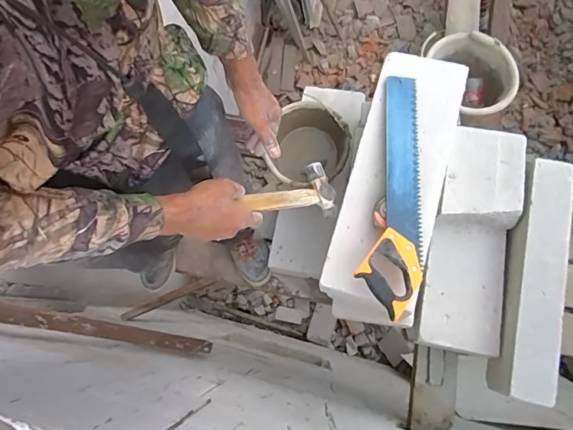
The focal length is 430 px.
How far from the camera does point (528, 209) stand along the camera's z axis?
1.112 metres

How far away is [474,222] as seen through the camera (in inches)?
46.57

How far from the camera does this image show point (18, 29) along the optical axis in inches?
8.79

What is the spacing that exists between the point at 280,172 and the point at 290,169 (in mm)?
31

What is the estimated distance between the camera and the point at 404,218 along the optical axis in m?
0.872

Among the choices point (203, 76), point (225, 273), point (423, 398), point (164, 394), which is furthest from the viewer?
point (225, 273)

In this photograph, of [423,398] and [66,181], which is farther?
[423,398]

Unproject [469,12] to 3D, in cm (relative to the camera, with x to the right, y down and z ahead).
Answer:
(69.2, -76.5, 157.2)

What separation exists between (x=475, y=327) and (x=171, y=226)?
36.09 inches

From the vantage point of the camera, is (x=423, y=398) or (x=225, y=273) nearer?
(x=423, y=398)

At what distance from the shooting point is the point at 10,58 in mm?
256

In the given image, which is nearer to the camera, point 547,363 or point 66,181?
point 66,181

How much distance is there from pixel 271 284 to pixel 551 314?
76.3 centimetres

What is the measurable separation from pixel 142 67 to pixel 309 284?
1008 mm

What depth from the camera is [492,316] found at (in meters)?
1.118

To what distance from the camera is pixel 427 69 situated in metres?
1.017

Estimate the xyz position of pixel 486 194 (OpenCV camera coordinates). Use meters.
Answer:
(0.534, -0.056, 1.120)

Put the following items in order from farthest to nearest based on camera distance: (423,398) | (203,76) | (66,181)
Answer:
1. (423,398)
2. (203,76)
3. (66,181)

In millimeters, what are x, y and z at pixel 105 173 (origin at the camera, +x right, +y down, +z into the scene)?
(-200, -46, 481)

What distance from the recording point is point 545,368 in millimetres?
1005

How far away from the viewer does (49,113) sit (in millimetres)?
291

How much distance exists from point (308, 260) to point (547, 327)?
63.1cm

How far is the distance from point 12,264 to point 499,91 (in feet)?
4.710
